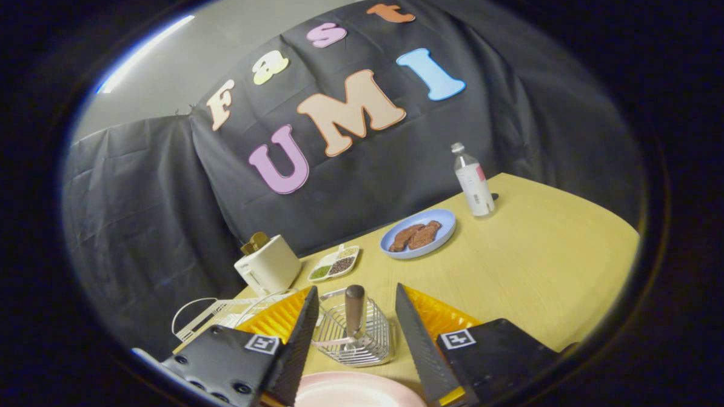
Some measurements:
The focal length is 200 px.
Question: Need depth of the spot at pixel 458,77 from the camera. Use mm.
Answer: 531

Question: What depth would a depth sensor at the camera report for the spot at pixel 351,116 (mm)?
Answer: 709

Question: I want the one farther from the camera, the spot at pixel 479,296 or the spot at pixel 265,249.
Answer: spot at pixel 265,249

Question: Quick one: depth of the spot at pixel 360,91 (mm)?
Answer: 668

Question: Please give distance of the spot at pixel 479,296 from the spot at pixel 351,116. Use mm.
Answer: 760

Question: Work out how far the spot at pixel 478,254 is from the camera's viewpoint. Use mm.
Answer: 297

